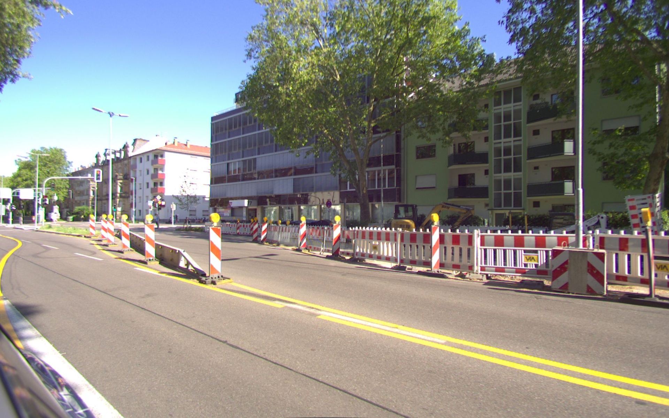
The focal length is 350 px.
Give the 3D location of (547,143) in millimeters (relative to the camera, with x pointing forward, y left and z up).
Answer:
(26744, -16790, 4791)

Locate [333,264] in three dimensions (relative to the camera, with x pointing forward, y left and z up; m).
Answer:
(10.48, -0.14, -1.66)

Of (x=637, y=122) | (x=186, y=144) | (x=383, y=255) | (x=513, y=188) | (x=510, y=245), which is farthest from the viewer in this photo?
(x=186, y=144)

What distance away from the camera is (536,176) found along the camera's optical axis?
27.2m

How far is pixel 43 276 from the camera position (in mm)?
8795

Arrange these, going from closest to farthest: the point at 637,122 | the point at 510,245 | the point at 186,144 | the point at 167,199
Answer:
the point at 510,245 → the point at 637,122 → the point at 167,199 → the point at 186,144

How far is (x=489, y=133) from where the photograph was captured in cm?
2848

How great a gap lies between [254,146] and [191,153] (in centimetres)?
2883

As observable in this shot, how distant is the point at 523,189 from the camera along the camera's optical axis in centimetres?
2908

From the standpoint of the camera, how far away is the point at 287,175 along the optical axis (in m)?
43.6

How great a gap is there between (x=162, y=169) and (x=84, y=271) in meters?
67.1

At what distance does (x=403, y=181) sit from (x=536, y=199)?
36.8ft

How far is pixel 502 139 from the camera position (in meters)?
27.9

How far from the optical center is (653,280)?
6051 millimetres

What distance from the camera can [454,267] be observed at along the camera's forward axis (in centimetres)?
844

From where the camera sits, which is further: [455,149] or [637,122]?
[455,149]

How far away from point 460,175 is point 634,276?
2585cm

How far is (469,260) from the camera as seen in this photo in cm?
1348

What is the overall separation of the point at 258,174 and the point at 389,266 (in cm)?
3943

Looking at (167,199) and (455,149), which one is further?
(167,199)

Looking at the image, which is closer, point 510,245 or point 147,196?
point 510,245

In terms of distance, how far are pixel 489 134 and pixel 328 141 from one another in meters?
13.8

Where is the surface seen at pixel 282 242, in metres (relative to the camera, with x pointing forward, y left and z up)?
(17.85, 2.39, -1.76)
